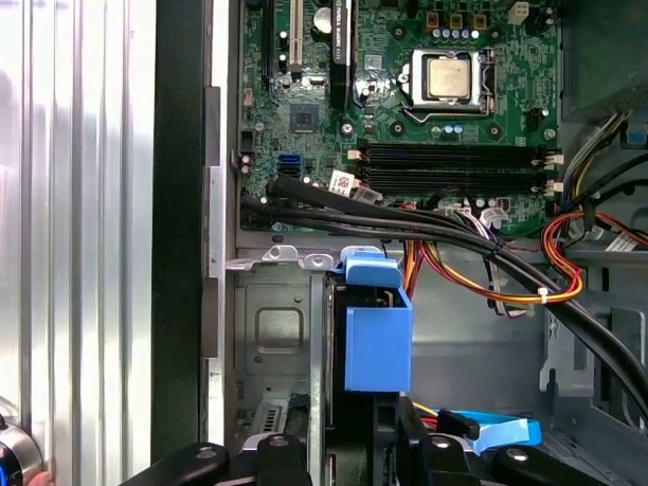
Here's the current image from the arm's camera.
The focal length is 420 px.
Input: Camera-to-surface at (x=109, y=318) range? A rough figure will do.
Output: about 34 cm
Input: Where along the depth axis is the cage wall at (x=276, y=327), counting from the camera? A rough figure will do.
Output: about 33 cm
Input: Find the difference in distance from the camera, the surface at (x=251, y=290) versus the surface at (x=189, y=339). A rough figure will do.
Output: about 17 cm
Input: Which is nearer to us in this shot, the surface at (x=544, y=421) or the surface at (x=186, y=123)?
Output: the surface at (x=186, y=123)
